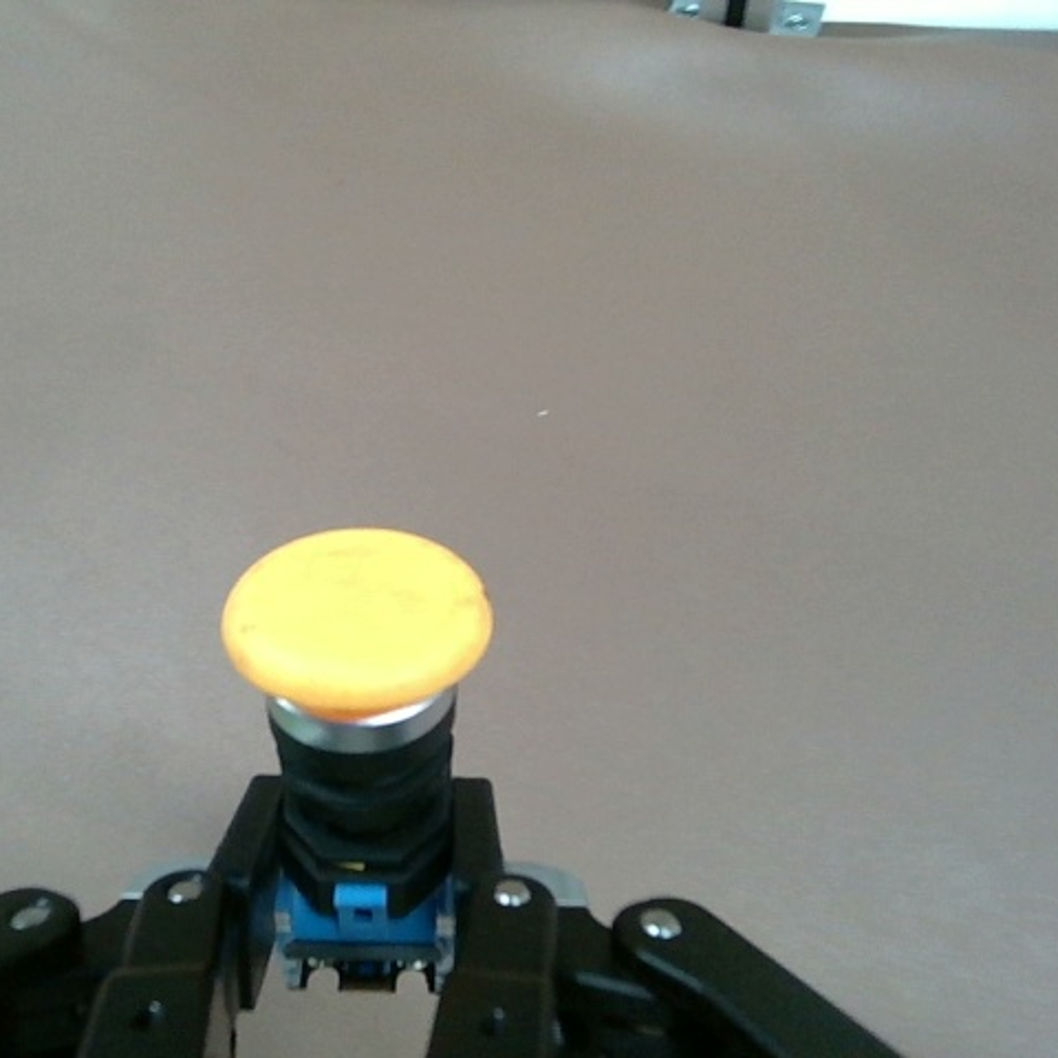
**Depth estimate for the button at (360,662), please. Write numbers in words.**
Eleven centimetres

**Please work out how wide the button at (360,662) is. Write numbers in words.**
Four centimetres

